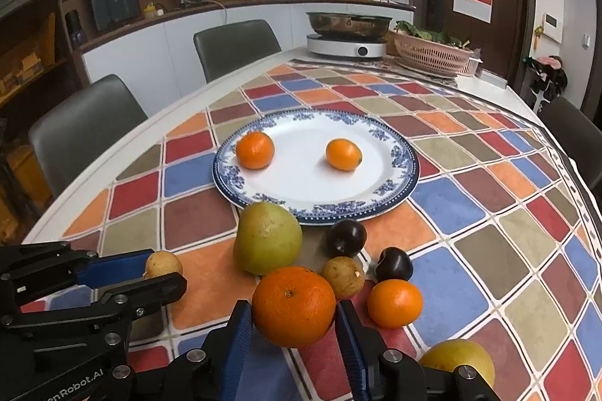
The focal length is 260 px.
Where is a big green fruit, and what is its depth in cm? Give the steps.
Pixel: (267, 238)
Edge pixels: (236, 235), (301, 245)
Size in the image = sqrt((301 - 236)^2 + (245 - 235)^2) = 66 px
Real size: about 4.2 cm
Depth = focal length * real size / size in the image = 260 * 4.2 / 66 = 16.5 cm
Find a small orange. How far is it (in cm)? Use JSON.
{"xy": [395, 303], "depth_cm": 14.0}
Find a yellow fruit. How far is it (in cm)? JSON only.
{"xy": [458, 360], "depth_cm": 9.6}
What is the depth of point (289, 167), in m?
0.262
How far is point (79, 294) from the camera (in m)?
0.178
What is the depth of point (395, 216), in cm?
21.4
